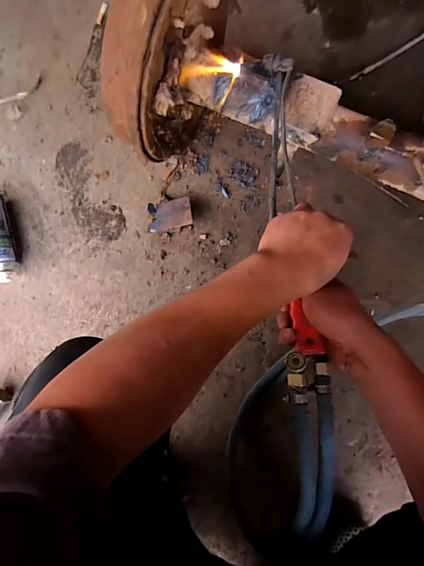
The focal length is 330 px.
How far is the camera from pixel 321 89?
51.0 centimetres

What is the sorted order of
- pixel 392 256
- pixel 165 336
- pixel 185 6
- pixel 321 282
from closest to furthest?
pixel 165 336 → pixel 321 282 → pixel 185 6 → pixel 392 256

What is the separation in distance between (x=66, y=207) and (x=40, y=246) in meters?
0.101

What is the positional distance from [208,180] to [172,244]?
15.5cm

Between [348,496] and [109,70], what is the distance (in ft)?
2.676

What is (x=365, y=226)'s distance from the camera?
691mm

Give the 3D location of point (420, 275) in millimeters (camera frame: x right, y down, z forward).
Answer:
(407, -14, 663)

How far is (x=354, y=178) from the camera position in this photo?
2.288 ft

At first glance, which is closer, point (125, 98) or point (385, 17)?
point (125, 98)

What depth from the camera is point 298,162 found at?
2.341 feet

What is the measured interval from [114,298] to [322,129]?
1.603ft

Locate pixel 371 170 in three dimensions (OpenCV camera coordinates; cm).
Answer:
(25.1, -17.8, 53.4)

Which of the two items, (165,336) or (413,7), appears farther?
(413,7)

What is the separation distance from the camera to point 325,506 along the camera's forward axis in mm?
375

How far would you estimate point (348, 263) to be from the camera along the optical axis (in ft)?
2.283

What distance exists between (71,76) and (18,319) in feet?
1.794

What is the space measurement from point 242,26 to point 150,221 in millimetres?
482

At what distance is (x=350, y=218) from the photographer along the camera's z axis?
69.1 cm

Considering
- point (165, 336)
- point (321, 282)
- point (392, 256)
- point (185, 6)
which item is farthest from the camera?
point (392, 256)

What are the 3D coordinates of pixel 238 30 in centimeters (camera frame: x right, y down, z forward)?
(5.8, -55.9, 74.5)

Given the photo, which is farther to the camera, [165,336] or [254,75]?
[254,75]

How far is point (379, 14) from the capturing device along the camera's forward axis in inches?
28.38

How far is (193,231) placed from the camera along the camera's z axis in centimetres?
69.8
